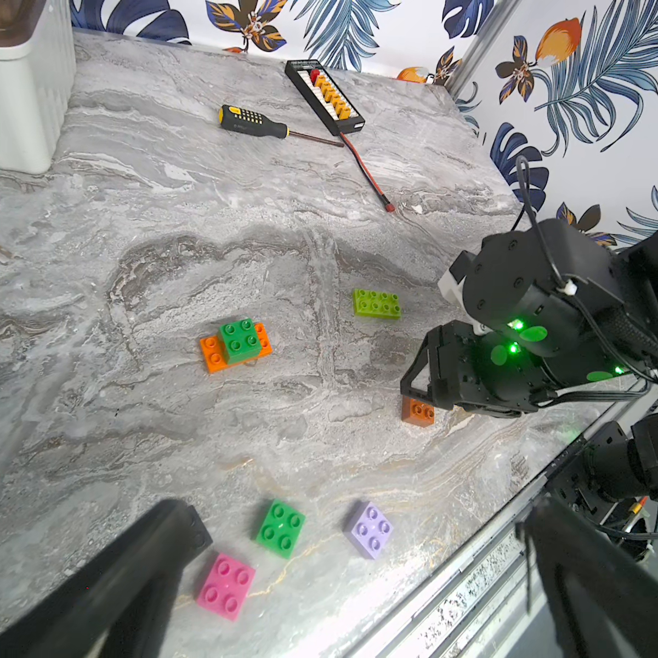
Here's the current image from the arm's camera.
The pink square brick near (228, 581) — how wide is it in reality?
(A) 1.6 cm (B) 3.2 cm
(B)
